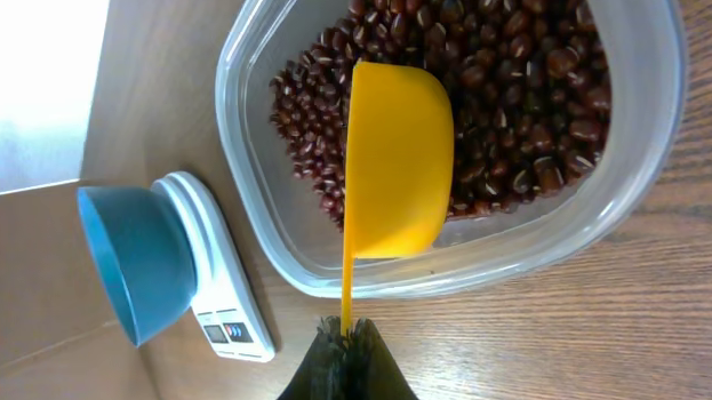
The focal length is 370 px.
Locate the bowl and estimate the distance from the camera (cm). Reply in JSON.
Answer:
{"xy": [136, 258], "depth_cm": 31.7}

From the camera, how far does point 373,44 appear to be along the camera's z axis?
0.14 m

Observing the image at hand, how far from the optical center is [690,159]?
11.8 cm

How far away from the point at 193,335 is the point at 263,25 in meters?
0.57

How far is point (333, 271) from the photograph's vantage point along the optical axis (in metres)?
0.16

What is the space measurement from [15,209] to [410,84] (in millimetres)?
1237

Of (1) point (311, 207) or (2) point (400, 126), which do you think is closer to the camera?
(2) point (400, 126)

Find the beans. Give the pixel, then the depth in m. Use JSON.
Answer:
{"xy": [529, 98], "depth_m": 0.106}

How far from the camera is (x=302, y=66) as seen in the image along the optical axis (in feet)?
0.54

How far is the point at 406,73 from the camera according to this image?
0.379ft

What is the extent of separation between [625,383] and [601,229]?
0.370 feet

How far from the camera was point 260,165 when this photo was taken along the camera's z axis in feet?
0.59

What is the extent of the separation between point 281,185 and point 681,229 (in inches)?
6.28

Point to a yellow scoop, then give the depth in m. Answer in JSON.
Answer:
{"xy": [397, 156], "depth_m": 0.105}

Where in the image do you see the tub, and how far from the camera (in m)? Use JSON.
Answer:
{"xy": [249, 191], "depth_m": 0.176}

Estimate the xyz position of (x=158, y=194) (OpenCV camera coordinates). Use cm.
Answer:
(-20.5, -0.5, 38.1)

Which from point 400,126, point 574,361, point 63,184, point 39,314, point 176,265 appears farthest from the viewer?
point 63,184

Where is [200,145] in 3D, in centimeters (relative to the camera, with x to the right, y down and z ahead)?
(-16.4, -5.7, 39.0)

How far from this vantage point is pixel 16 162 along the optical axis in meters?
0.82

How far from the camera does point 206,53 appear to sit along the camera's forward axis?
0.33 m

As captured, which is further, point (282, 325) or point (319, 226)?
point (282, 325)
